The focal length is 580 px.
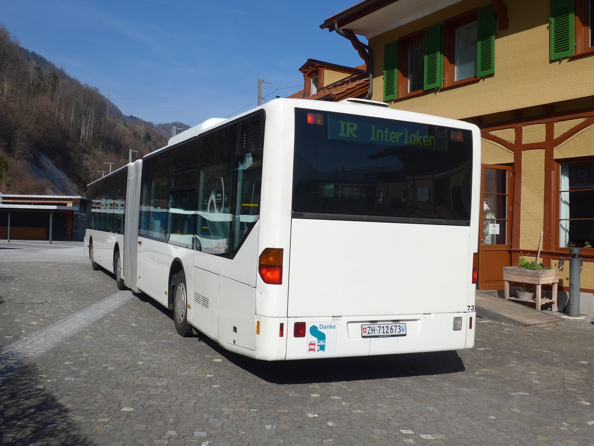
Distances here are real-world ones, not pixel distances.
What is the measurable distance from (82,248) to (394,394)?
33.0 m

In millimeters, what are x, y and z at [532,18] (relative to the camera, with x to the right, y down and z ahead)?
(5033, -4366, 12461)

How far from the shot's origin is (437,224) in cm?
615

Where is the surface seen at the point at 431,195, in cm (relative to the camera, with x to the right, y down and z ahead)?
(142, -29, 612)

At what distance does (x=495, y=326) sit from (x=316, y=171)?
18.7 feet

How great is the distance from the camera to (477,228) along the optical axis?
6383 mm

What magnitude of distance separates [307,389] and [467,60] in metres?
11.1

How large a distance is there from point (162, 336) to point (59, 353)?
1.53m

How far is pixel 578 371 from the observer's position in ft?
22.2

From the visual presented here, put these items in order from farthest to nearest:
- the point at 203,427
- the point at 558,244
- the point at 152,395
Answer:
the point at 558,244, the point at 152,395, the point at 203,427

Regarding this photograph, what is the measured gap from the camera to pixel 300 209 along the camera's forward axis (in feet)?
17.9

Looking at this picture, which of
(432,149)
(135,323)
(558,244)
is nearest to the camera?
(432,149)

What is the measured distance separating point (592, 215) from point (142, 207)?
870cm

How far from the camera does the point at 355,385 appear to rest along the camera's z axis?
19.4ft

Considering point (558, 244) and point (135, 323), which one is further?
point (558, 244)

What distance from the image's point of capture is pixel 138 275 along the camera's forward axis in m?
11.1

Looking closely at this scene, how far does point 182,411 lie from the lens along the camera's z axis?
189 inches

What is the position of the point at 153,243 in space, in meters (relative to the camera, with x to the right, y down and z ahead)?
(-2.39, 0.33, 9.70)

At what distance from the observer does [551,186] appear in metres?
11.9

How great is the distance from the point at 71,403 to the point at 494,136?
11058 millimetres

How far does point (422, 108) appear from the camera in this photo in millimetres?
15336

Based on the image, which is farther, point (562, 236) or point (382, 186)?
point (562, 236)

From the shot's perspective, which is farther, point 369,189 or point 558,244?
point 558,244
